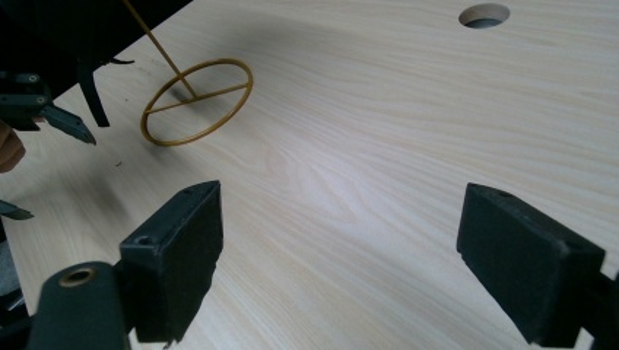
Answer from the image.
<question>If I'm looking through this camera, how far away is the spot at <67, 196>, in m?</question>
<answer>about 0.373 m</answer>
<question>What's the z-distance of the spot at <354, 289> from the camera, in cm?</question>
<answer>about 21.4 cm</answer>
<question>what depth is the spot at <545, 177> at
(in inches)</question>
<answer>about 8.7 in</answer>
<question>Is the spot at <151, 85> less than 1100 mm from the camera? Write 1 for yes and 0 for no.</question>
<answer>1</answer>
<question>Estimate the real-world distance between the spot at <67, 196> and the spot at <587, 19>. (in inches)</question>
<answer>about 22.8 in</answer>
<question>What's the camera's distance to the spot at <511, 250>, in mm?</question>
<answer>about 75 mm</answer>
